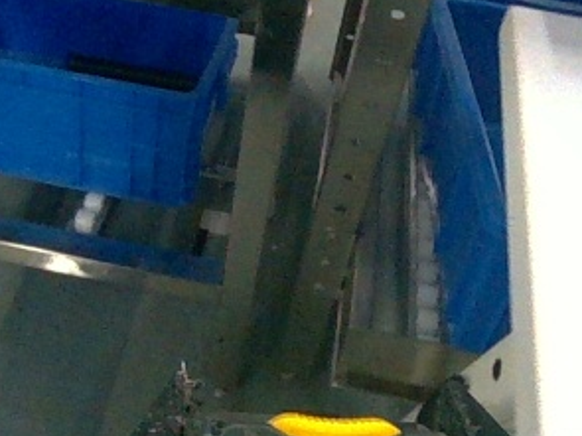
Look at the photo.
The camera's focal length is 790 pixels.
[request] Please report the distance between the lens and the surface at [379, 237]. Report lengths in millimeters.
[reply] 885 mm
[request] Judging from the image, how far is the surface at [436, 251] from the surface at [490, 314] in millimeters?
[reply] 159 mm
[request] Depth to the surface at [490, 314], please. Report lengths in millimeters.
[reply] 736 mm
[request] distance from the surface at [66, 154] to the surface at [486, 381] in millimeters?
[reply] 581 mm
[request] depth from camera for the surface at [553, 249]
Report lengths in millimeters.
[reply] 388 mm
